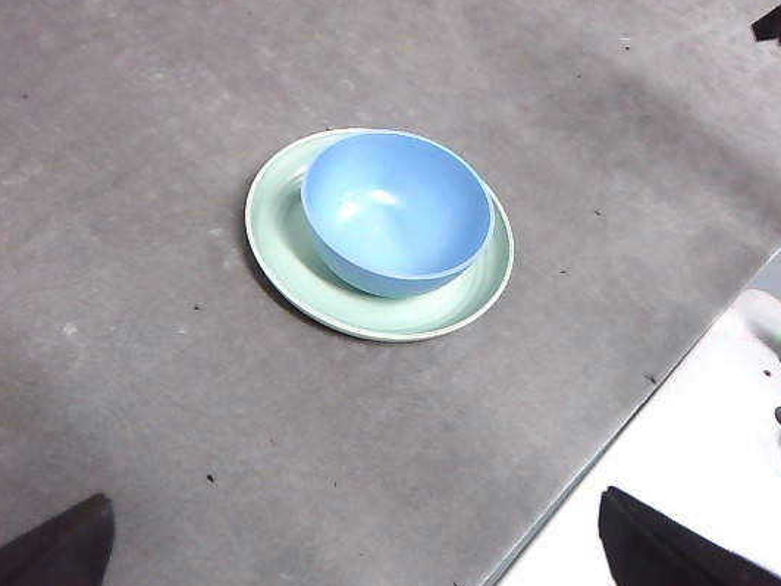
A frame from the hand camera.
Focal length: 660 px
To line up with the gripper, the plate at [466, 304] should be shifted sideways, as seen in the image, to the left.
Direction to move the gripper sideways, away from the empty bowl at [395, 212]: left.
For the plate at [466, 304] versus the empty bowl at [395, 212] in the camera frame, the vertical direction is down.
